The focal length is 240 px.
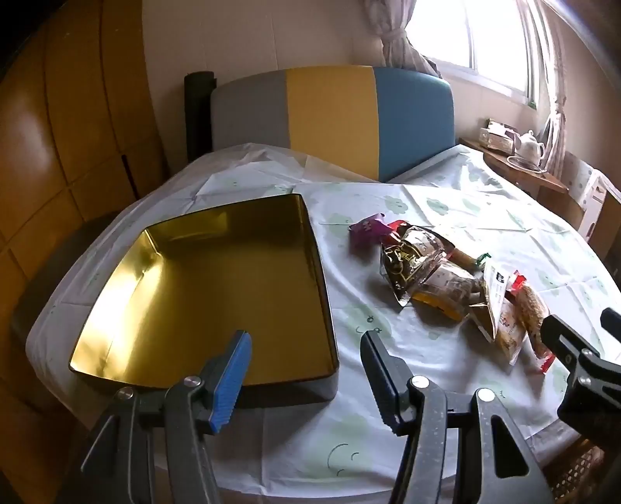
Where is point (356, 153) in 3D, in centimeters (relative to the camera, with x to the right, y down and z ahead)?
(21.3, -48.3, 88.6)

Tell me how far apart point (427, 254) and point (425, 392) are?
0.710 ft

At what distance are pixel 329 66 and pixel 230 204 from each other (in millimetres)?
868

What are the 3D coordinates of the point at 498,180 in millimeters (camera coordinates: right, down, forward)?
(659, -309, 571)

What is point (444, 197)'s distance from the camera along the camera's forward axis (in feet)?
1.410

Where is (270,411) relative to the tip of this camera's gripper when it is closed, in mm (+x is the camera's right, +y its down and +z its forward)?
(-26, 75, 31)

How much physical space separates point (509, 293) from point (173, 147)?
1654mm

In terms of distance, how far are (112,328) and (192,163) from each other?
0.825m

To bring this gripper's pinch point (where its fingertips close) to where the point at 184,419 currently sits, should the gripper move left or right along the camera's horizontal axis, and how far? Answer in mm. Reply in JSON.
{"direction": "left", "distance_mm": 35}

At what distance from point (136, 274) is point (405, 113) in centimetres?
105.3

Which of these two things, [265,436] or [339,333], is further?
[339,333]

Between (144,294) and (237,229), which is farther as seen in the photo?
(237,229)

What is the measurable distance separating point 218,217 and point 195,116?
38.49 inches

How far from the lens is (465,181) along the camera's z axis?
677 mm

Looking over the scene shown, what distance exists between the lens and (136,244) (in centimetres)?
31.1

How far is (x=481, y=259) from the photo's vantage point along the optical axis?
26.0 centimetres

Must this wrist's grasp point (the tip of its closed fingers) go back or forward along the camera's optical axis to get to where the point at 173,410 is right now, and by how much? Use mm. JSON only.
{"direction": "back", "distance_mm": 74}

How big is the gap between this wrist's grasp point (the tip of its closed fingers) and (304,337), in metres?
0.089

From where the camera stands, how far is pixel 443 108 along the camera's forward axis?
28.75 inches

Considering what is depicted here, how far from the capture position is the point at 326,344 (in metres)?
0.206

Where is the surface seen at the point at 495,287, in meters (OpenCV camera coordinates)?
(0.216, 0.019, 0.207)

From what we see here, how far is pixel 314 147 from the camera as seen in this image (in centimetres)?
89.5

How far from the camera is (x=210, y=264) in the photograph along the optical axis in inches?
12.11

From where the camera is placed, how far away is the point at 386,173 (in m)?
0.917

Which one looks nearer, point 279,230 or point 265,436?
point 265,436

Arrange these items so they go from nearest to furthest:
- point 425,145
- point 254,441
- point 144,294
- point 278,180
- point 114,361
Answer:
point 254,441 < point 114,361 < point 144,294 < point 278,180 < point 425,145

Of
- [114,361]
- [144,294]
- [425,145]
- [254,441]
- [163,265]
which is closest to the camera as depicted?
[254,441]
